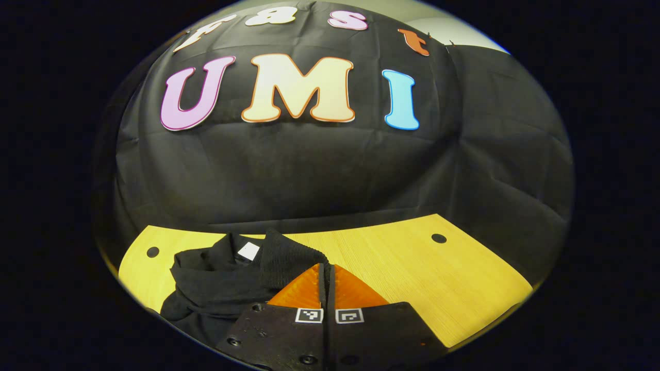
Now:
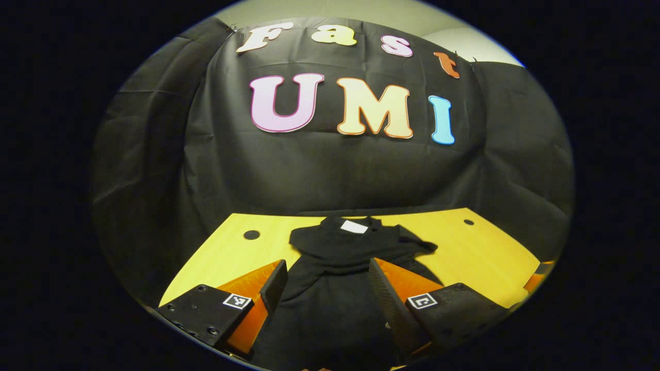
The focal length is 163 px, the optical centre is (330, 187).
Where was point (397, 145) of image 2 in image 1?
[332, 131]
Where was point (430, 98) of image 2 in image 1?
[384, 72]
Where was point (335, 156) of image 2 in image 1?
[238, 153]
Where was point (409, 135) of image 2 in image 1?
[349, 117]
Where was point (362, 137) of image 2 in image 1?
[279, 125]
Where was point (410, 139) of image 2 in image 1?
[351, 124]
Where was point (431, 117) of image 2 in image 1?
[384, 94]
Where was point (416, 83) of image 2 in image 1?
[366, 55]
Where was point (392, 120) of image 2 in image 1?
[323, 98]
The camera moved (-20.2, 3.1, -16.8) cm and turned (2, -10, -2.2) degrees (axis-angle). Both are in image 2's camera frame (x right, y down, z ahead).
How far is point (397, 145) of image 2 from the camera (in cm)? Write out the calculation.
Match in image 1: (332, 131)
Lens distortion: too large to triangulate
Depth by eye ≈ 63.8 cm
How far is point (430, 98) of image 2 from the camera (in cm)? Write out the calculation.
Match in image 1: (384, 72)
Lens distortion: too large to triangulate
Depth by eye ≈ 61.0 cm
